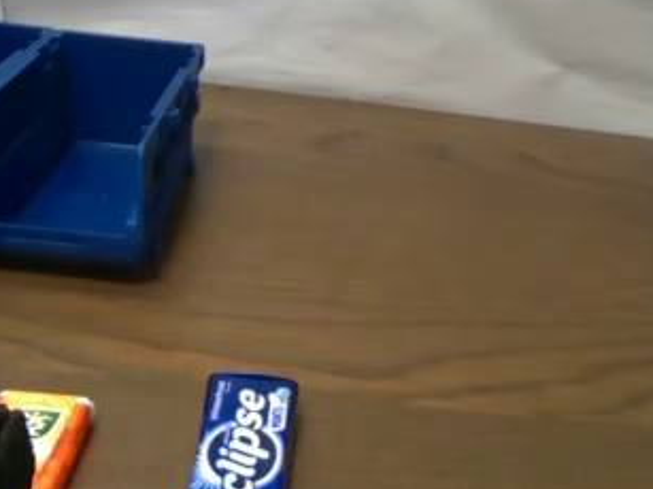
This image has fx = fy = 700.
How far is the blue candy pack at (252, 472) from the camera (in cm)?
25.6
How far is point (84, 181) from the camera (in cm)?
44.7
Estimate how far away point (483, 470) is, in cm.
29.8
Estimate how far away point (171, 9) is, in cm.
55.7
